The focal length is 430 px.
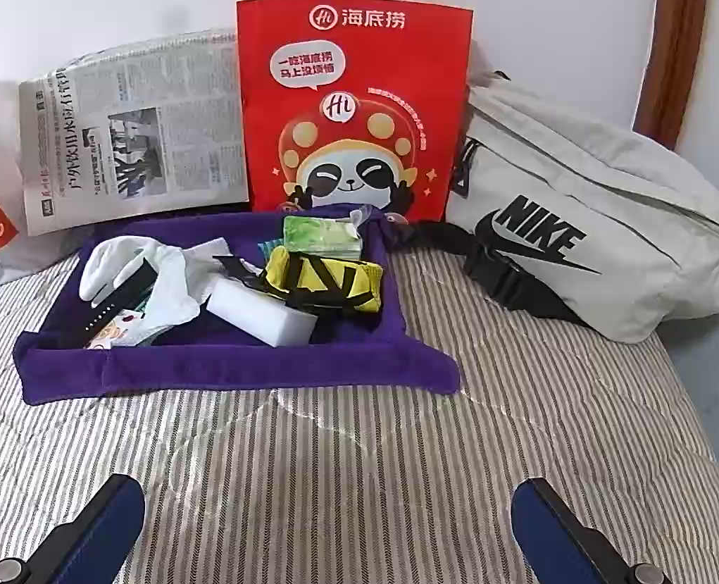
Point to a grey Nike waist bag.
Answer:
(602,228)

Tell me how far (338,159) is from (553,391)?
12.42 inches

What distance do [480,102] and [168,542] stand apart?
47.9cm

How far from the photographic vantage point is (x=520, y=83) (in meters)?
0.503

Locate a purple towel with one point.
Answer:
(250, 369)

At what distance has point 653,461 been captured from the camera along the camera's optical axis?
29.6cm

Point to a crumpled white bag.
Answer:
[172,299]

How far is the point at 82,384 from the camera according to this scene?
1.018 ft

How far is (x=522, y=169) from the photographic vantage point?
419 millimetres

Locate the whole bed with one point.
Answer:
[320, 475]

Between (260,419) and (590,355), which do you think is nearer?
(260,419)

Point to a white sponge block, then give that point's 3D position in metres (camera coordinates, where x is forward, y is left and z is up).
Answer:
(260, 313), at (0.330, 0.076, -0.016)

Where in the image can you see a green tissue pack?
(320, 235)

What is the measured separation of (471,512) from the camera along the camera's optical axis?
0.267 meters

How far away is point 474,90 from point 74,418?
1.617 ft

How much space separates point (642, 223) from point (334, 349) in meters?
0.310

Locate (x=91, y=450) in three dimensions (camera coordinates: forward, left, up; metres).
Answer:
(0.279, 0.213, -0.120)

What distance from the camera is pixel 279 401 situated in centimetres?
33.1

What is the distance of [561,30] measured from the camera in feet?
1.487

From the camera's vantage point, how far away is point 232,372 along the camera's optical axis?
1.068 feet

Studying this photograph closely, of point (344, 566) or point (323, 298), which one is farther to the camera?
point (323, 298)

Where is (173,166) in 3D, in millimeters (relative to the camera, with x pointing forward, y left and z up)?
(440, 203, 146)

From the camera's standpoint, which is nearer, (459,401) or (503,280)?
(459,401)
